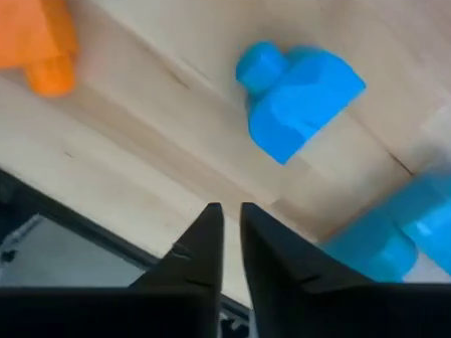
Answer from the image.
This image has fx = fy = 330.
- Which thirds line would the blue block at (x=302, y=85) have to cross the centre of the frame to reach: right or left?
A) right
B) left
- B)
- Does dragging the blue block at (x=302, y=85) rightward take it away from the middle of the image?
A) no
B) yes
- B)
